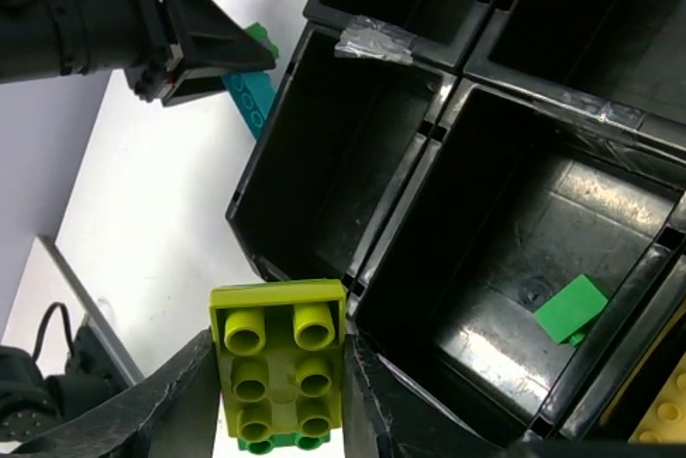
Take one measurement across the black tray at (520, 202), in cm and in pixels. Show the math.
True size: about 11.7 cm
Opposite edges: (400, 198), (630, 320)
Apparent size = sqrt((630 - 400)^2 + (320 - 198)^2) = 260 px
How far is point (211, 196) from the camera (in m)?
0.52
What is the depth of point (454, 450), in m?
0.07
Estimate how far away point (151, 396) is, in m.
0.10
